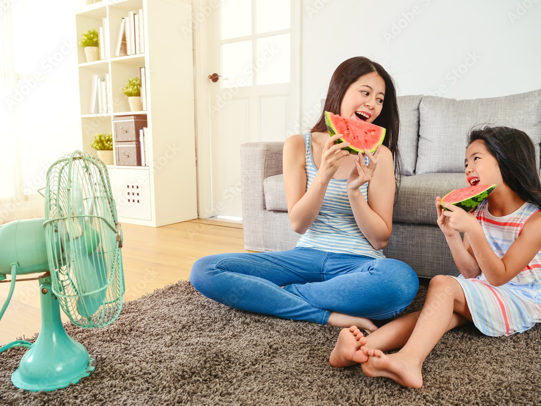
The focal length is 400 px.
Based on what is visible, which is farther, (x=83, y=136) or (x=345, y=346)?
(x=83, y=136)

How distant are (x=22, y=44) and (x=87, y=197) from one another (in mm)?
3474

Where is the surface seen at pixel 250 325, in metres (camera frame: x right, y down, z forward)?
(-0.07, 0.43, 1.42)

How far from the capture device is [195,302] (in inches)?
65.4

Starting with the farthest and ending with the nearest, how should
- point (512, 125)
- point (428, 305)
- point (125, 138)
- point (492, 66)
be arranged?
1. point (125, 138)
2. point (492, 66)
3. point (512, 125)
4. point (428, 305)

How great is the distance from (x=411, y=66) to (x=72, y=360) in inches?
111

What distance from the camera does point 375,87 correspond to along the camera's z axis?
4.89 feet

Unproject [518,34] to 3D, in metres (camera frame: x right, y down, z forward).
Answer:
(1.62, -1.10, 2.58)

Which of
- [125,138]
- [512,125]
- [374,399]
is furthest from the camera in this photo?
[125,138]

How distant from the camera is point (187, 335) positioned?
1346 millimetres

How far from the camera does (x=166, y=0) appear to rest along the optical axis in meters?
3.46

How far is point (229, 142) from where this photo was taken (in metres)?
3.83

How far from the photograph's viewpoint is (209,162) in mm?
3957

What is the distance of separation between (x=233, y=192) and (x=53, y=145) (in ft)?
5.85

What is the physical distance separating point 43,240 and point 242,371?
630mm

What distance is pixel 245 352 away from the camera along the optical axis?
1.22 metres

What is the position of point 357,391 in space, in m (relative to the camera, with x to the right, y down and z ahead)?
(0.22, 0.47, 1.00)

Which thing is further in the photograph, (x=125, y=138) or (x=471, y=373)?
(x=125, y=138)

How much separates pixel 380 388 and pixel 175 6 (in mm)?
3548

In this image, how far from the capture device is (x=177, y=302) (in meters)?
1.67

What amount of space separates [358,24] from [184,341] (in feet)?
9.05

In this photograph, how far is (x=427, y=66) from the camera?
2.89 m

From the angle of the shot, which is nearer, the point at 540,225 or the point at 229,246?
the point at 540,225
